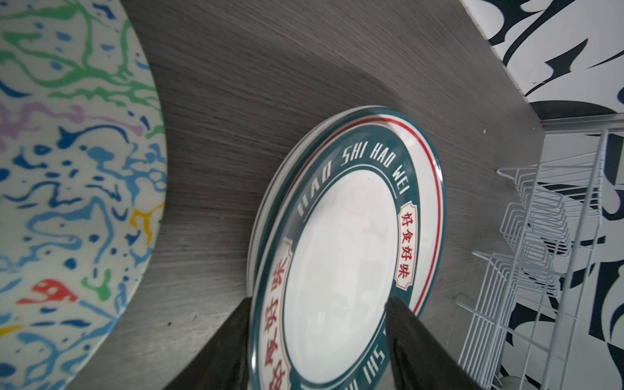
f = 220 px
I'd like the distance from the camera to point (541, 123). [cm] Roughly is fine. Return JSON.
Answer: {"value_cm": 61}
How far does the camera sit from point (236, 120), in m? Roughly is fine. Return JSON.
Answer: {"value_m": 0.13}
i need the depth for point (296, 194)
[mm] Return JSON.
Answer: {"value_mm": 105}
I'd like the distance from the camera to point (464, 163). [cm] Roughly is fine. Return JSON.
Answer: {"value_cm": 32}
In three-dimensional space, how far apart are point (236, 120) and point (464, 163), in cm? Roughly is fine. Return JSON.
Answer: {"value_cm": 32}
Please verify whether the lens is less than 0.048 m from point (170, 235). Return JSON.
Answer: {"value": false}
